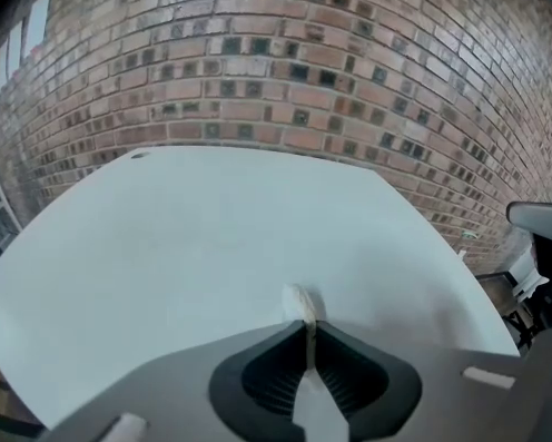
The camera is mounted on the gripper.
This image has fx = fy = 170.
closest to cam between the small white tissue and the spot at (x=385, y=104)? small white tissue
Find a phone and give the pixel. Not in view
